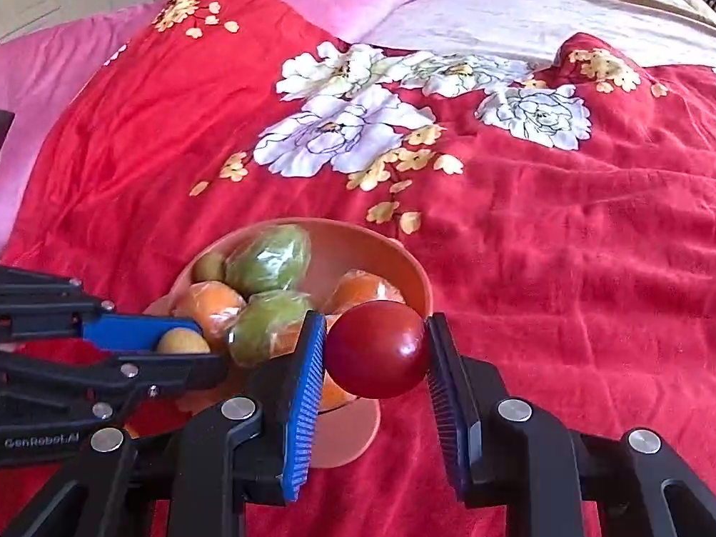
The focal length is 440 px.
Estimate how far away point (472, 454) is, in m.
0.071
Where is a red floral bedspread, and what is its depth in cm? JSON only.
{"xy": [667, 248], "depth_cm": 21.7}
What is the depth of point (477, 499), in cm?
6.5
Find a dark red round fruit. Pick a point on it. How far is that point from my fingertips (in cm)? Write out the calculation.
Where the fingertips would meet: at (377, 339), depth ≈ 12.9 cm
Dark red round fruit: at (377, 345), depth ≈ 10.8 cm
Ahead = object depth − fingertip depth = 10.8 − 12.9 = -2.1 cm
Right of the fingertips ≈ 0.0 cm
Down from the fingertips ≈ -0.4 cm
Total distance = √(ahead² + right² + down²) = √((-2.1)² + 0.0² + (-0.4)²) = 2.1 cm
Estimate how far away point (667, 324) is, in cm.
18.3
